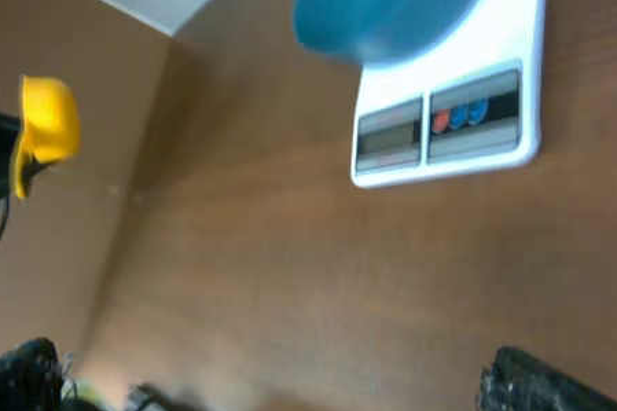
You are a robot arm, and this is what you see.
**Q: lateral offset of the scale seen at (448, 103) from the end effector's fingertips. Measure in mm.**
122 millimeters right

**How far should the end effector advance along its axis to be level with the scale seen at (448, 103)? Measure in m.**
0.253 meters

